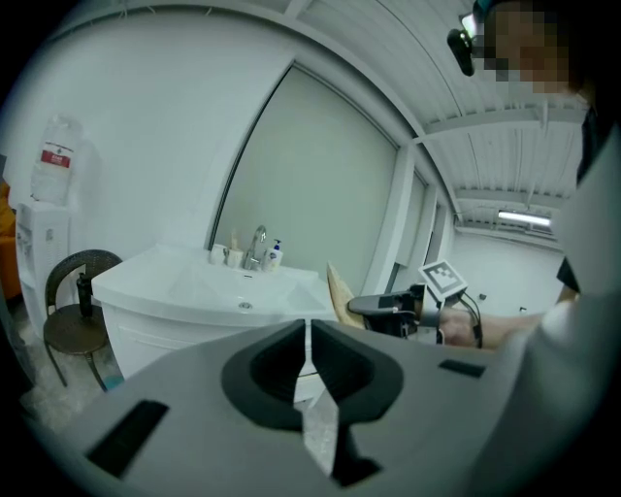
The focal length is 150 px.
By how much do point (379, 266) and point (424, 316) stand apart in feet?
4.845

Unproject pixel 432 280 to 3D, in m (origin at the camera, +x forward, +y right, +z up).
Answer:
(0.183, 0.186, -0.049)

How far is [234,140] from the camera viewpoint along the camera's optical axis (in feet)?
2.106

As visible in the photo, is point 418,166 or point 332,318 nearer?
point 332,318

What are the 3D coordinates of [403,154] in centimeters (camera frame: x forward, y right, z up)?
(148.9, 117.8, 118.9)

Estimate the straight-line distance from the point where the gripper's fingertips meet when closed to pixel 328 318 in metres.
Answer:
0.477

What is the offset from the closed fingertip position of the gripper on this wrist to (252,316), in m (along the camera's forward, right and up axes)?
(0.264, -0.170, -0.140)

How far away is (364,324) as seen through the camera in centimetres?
21.5

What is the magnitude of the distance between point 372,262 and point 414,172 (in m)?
1.617

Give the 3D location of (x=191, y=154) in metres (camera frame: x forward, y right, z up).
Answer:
(0.557, -0.616, 0.486)

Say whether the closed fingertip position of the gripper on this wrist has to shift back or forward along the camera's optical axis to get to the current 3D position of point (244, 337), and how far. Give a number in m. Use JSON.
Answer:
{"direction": "back", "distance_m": 0.038}

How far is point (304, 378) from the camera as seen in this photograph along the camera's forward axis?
53.6cm

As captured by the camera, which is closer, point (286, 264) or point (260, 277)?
point (260, 277)

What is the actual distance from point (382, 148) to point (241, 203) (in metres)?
1.661

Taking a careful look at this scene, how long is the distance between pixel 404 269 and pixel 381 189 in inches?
54.80

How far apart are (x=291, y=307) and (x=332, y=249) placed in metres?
0.656

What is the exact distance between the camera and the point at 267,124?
835 mm

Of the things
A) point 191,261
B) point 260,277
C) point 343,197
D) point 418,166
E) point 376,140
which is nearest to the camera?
point 191,261

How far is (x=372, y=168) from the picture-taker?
4.466 feet

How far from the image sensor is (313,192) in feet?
3.582

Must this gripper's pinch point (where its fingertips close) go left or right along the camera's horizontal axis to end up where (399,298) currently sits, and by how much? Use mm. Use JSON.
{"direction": "right", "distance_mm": 129}

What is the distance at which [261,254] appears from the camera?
2.497 ft

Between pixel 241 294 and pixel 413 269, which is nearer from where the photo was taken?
pixel 241 294

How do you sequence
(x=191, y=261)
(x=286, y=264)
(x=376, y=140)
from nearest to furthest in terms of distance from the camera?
(x=191, y=261) → (x=286, y=264) → (x=376, y=140)

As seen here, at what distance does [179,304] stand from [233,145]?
800 mm

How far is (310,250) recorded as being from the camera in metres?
1.161

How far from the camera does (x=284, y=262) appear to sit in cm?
107.3
